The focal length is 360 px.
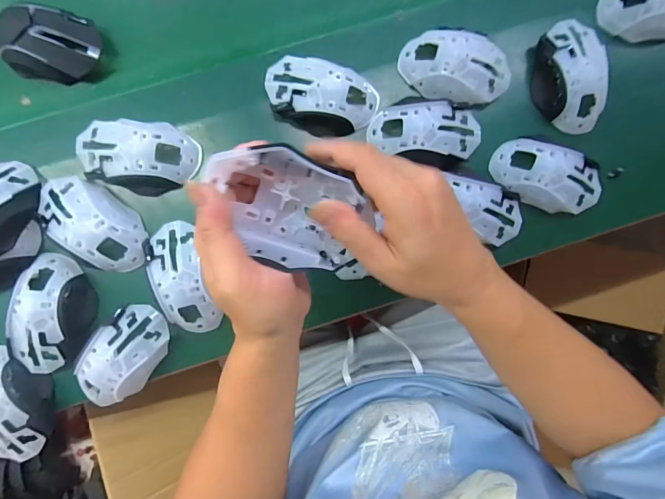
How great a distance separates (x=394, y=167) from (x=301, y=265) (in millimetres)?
90

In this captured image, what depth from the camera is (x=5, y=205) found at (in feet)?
1.166

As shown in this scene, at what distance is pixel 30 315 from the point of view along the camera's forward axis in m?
0.361

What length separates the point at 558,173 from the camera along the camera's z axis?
35.4cm

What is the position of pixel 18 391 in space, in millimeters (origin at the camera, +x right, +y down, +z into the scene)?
(-309, 139, 375)

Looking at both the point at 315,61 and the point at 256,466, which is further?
the point at 315,61

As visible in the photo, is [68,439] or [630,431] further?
[68,439]

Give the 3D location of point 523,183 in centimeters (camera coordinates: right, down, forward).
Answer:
(20.7, -7.2, 36.9)

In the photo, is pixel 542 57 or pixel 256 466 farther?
pixel 542 57

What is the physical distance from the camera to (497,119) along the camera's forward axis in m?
0.388

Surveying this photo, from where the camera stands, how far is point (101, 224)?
361mm

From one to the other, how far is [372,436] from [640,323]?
99.8 centimetres

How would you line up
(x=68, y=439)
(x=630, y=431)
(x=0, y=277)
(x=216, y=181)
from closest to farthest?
(x=216, y=181)
(x=630, y=431)
(x=0, y=277)
(x=68, y=439)

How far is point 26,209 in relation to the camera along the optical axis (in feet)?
1.210

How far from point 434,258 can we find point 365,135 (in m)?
0.204

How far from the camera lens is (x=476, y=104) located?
1.250 ft

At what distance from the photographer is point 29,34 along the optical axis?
1.177ft

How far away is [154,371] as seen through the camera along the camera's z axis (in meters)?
0.395

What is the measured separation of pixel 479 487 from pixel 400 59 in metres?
0.405

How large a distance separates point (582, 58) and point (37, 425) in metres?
0.677

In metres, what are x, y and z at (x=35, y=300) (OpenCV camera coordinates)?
(-0.285, 0.048, 0.362)

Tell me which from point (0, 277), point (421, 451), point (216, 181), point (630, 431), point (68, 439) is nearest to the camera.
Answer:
point (216, 181)

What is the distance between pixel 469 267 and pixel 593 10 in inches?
15.36
